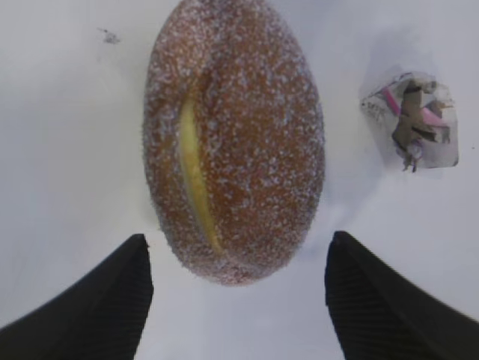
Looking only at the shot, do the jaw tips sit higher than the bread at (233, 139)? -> No.
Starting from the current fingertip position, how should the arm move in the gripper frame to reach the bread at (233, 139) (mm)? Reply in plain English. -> 1 mm to the left, 37 mm up and 0 mm back, gripper frame.
